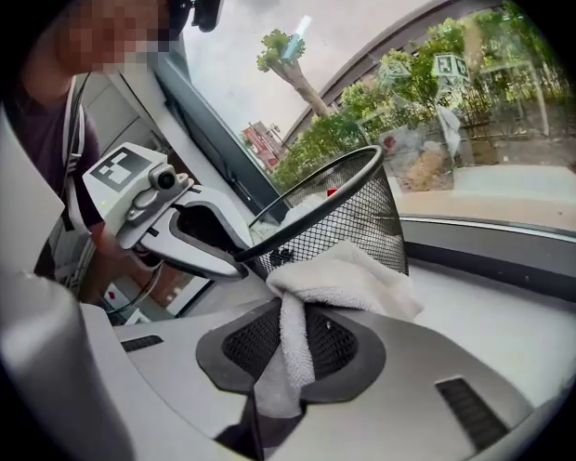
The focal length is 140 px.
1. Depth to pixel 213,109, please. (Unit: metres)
0.563 m.
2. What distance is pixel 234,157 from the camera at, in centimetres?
66.7 cm.
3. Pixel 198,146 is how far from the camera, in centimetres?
126.1 cm.
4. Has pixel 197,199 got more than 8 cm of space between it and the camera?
Yes.
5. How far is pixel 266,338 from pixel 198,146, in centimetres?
183.2 cm.
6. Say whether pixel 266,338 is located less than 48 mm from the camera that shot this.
No.
